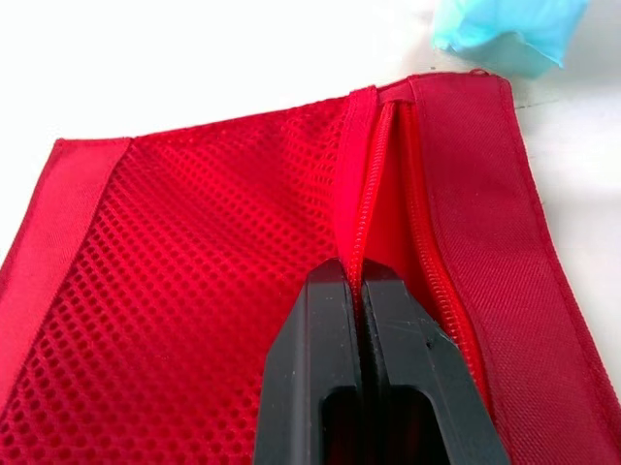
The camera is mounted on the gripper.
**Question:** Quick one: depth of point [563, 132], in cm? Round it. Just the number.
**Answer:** 12

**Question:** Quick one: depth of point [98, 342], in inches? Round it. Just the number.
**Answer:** 4

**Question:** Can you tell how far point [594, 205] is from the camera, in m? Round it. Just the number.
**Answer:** 0.11

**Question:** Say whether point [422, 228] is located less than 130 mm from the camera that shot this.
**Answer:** yes

